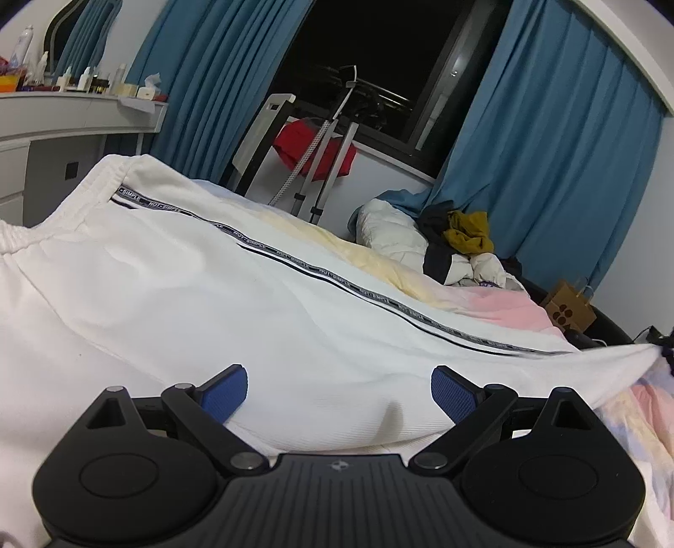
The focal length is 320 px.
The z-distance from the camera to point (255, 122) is 4.3 feet.
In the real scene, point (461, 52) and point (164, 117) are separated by 5.9 feet, point to point.
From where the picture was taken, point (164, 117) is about 4.6 feet away.
